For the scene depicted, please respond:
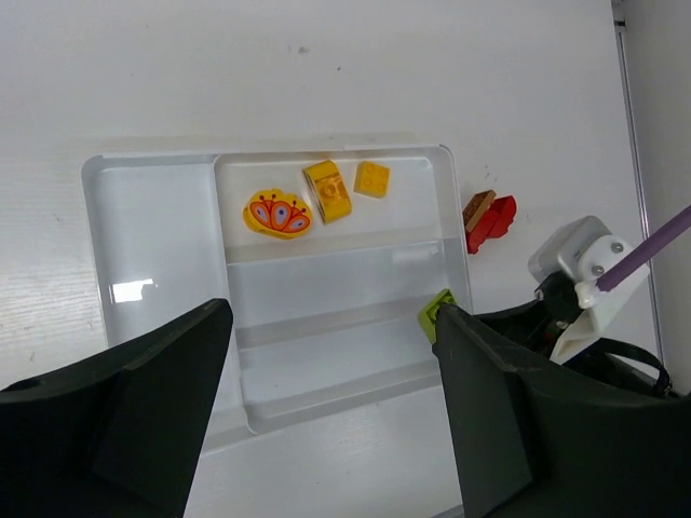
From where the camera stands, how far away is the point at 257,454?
421 mm

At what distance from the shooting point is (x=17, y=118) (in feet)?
1.164

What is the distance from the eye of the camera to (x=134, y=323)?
0.382 metres

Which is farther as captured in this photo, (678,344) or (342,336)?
(678,344)

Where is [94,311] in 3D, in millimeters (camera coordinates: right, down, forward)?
(-222, 43, 372)

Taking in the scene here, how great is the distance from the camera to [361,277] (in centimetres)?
46.7

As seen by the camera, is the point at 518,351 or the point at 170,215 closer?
the point at 518,351

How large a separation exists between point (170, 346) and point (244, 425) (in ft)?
1.139

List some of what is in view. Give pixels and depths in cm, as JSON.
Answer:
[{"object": "small yellow-orange brick", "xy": [371, 179], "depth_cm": 45.6}, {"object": "orange brick", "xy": [477, 205], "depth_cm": 51.4}, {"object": "yellow brick", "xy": [328, 191], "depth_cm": 43.9}, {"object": "red brick", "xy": [497, 222], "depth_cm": 50.9}]

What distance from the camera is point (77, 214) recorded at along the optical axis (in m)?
0.369

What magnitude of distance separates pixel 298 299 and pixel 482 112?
13.37 inches

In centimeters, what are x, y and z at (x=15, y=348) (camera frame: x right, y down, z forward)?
(-27.5, 7.1, 34.9)

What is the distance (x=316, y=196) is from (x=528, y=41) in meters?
0.398

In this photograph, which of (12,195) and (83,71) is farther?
(83,71)

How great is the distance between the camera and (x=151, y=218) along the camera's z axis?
0.390m

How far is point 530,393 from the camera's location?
7.2 centimetres

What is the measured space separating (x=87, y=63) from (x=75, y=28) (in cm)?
3.1

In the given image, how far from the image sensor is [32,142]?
1.175 ft
